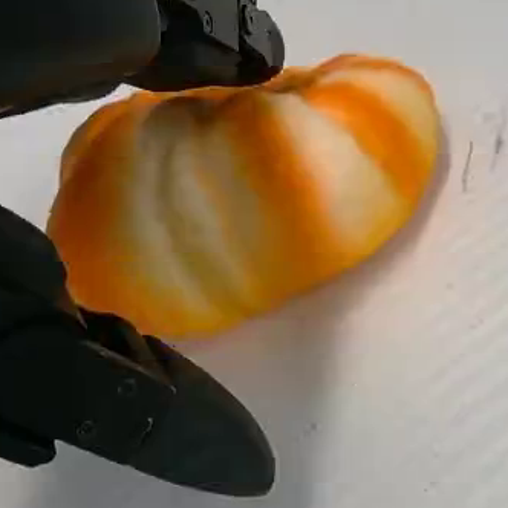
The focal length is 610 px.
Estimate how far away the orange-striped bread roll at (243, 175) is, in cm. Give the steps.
Physical size ≈ 5.5 cm
Opposite edges: (228, 90), (267, 310)
Size in the image = √((267 − 228)² + (310 − 90)²) = 223 px
Depth = focal length × physical size / size in the image = 610 × 5.5 / 223 = 15.0 cm
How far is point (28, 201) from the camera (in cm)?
25.8
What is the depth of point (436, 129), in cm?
15.6
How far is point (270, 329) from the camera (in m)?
0.154
